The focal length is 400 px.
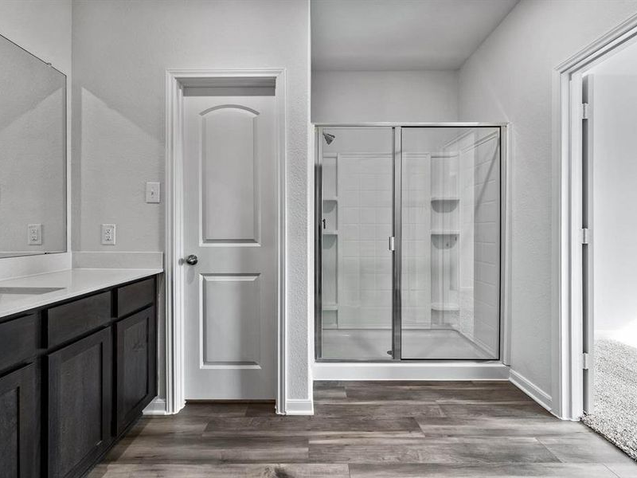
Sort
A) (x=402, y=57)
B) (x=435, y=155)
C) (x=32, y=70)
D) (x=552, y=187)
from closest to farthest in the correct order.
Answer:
1. (x=32, y=70)
2. (x=552, y=187)
3. (x=435, y=155)
4. (x=402, y=57)

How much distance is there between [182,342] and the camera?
8.00ft

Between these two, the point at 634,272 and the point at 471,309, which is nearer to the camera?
the point at 471,309

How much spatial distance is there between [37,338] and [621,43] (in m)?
2.87

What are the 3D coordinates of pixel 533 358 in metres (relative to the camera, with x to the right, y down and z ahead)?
(1.41, 0.79, 2.64)

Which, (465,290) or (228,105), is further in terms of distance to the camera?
(465,290)

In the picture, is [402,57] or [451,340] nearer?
[451,340]

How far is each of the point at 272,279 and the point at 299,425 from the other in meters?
0.86

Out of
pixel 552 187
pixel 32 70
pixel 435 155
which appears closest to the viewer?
pixel 32 70

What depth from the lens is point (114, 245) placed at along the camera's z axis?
2354 millimetres

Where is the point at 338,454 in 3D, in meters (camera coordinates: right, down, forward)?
(0.09, 1.05, 1.93)

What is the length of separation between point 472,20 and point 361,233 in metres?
1.85

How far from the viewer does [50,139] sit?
215 cm

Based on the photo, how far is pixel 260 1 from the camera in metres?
2.35

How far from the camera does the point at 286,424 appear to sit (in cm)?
224

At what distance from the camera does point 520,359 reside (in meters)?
2.81

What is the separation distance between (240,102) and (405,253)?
1578 mm

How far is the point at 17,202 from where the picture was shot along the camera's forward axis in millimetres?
1921

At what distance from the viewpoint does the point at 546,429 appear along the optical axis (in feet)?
7.22

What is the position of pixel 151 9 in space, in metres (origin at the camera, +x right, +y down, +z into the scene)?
(-1.00, -1.37, 2.34)

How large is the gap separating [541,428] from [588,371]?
1.45 ft

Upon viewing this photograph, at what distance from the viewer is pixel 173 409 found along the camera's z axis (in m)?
2.36

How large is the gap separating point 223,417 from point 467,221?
217 cm
